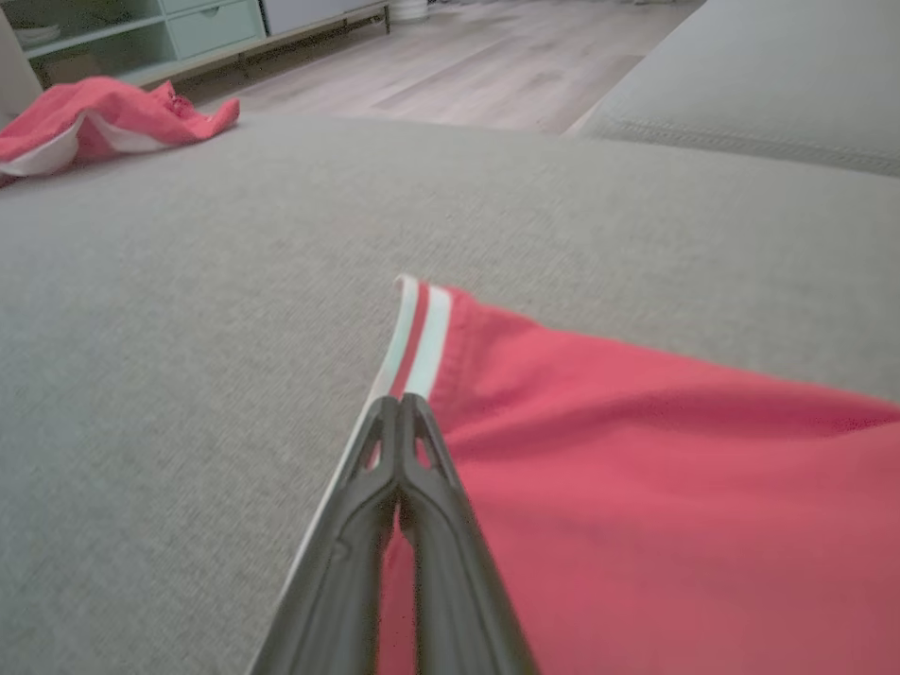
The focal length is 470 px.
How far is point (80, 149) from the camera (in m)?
0.373
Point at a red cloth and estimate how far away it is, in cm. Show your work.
Pixel: (154, 118)
Edge pixels: (83, 80), (100, 158)
Apparent size = √((100 - 83)² + (158 - 80)²) = 80 px
Real size ≈ 6.0 cm
Depth = focal length × real size / apparent size = 470 × 6.0 / 80 = 35.2 cm
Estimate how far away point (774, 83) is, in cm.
41.7
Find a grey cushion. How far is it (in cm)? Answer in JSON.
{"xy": [843, 80], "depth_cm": 39.8}
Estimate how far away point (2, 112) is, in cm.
162.8
